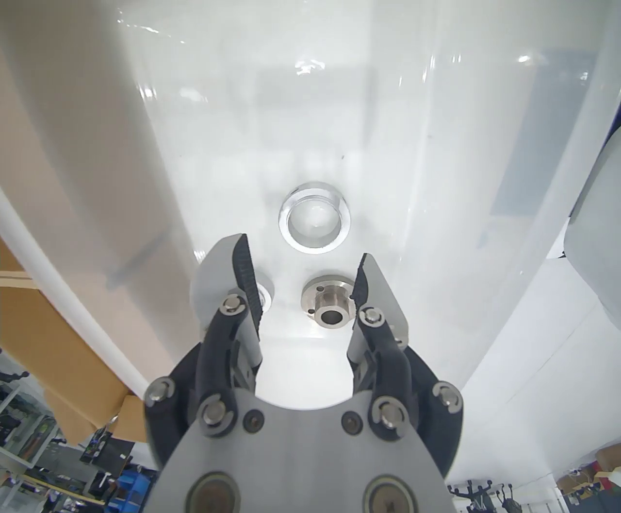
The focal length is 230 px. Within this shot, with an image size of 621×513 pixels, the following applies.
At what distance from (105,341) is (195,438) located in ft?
0.353

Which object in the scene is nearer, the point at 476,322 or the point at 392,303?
the point at 392,303

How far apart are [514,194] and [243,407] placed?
20.4 cm

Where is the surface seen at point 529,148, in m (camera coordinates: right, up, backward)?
(0.142, 0.070, -0.135)

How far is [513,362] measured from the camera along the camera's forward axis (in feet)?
4.179

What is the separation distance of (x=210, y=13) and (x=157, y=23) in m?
0.030

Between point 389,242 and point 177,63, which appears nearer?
point 177,63

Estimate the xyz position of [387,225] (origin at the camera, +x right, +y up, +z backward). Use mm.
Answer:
(63, 25, -172)

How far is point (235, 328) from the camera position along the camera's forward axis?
82 millimetres

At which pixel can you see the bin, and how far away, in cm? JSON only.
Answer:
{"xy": [311, 121], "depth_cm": 13.8}

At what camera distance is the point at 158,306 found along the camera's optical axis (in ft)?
0.539

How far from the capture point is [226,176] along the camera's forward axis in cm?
15.9

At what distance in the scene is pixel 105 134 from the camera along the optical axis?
0.118m

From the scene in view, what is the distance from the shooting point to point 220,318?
8.5cm

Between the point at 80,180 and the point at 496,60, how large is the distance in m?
0.223

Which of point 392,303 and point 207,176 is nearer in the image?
point 392,303

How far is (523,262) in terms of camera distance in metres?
0.184

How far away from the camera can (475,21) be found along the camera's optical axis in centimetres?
10.4
